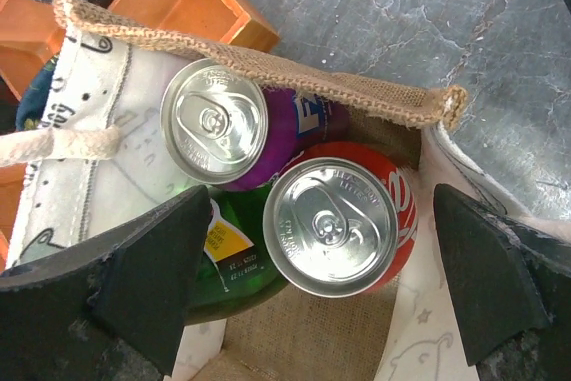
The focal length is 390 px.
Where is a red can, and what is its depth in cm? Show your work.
Position in the image: (336, 175)
Edges: (264, 219), (417, 219)
Span in the image = 417 − 264 = 153 px
Real span ≈ 6.1 cm
Distance from the camera = focal length × real span ÷ span in the image = 390 × 6.1 ÷ 153 = 15.5 cm
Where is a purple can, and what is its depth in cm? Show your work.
Position in the image: (232, 132)
Edges: (229, 190), (263, 90)
Span in the image = √((263 − 229)² + (190 − 90)²) = 106 px
Real span ≈ 4.6 cm
Distance from the camera = focal length × real span ÷ span in the image = 390 × 4.6 ÷ 106 = 16.9 cm
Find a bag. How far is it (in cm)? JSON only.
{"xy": [116, 170], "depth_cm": 16.8}
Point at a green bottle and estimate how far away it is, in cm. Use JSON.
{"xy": [238, 277], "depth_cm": 16.9}
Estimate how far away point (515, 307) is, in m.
0.08
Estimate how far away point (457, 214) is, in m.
0.12
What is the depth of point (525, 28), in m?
0.24
